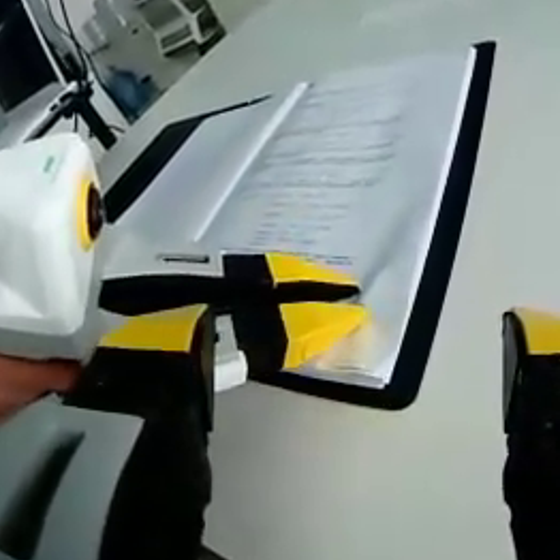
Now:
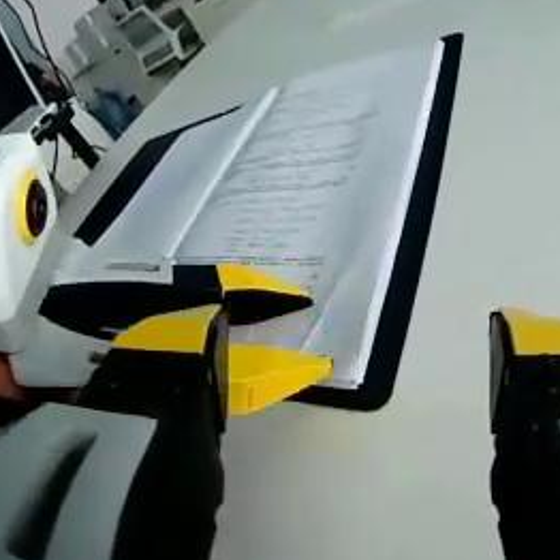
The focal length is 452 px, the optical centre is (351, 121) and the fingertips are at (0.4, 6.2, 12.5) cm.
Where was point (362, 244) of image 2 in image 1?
[394, 244]
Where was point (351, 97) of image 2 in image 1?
[383, 98]
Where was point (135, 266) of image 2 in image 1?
[187, 258]
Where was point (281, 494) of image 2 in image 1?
[302, 490]
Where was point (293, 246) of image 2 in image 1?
[322, 244]
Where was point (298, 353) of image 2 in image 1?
[329, 350]
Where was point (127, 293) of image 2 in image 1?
[177, 286]
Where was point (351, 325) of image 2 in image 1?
[382, 324]
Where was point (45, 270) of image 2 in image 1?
[99, 267]
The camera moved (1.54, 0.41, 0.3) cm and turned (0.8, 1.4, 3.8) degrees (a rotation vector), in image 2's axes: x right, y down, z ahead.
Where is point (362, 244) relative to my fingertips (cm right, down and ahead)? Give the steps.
Match in image 1: (394, 244)
Lens distortion: small
Without the rotation = (394, 244) rotated by (-0.8, -1.4, -3.8) degrees = (391, 248)
Shift in x = 391 - 362 = 29 px
Pixels from centre = 391 - 351 = 40 px
Depth = (focal length * move right - pixels from centre * move ahead) / shift = (452 * 1.54 - 40 * 0.3) / 29 = (696.08 - 12) / 29 = 684.08 / 29 = 23.6 cm
Right of the camera: about 0.6 cm
Down from the camera: about 6.6 cm
Offset = (right, down, depth) - fingertips = (0.6, 6.6, 23.6) - (0.4, 6.2, 12.5) = (0.2, 0.4, 11.1) cm
Between the fingers? no
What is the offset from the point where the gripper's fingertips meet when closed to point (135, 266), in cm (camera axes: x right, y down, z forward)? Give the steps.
Match in image 1: (187, 258)
Lens distortion: too large to triangulate
Depth by eye: about 18.9 cm
Right of the camera: about -10.2 cm
Down from the camera: about 6.9 cm
Offset = (right, down, depth) - fingertips = (-10.2, 6.9, 18.9) - (0.4, 6.2, 12.5) = (-10.6, 0.7, 6.4) cm
Between the fingers? no
